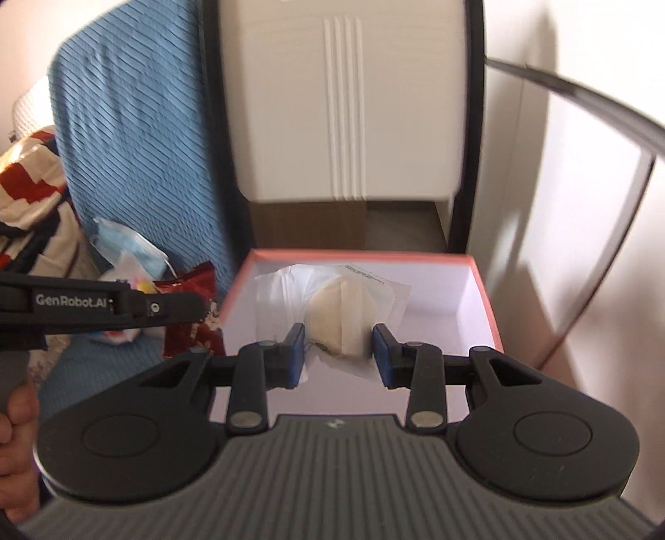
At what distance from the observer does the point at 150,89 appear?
0.298 metres

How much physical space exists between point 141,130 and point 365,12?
0.323 metres

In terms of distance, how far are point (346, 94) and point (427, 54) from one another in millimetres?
101

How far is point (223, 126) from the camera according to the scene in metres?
0.328

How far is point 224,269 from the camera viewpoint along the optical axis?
0.443m

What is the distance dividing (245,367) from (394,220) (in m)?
1.305

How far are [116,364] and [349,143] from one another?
0.477m

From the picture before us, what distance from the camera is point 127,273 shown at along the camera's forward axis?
1.569 ft

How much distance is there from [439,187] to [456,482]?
35.2cm

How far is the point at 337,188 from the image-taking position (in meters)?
0.365

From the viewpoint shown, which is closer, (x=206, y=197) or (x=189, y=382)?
(x=189, y=382)

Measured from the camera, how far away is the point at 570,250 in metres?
0.308

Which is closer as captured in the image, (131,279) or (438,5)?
(438,5)

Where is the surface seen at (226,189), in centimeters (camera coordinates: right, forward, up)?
(-14.3, 36.8, 8.9)

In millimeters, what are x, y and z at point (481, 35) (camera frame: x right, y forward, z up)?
(156, 244, 246)

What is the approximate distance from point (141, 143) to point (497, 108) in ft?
2.115

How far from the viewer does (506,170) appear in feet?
1.677

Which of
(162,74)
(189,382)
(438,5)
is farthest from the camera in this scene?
(162,74)

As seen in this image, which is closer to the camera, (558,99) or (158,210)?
(558,99)

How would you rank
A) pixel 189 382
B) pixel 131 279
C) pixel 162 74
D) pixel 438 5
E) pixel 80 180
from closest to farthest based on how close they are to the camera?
pixel 189 382 → pixel 438 5 → pixel 162 74 → pixel 80 180 → pixel 131 279

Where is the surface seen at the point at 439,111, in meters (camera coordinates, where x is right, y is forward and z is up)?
(0.112, 0.301, 0.165)

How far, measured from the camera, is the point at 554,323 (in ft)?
1.089

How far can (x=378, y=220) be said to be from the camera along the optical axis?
1.330 m
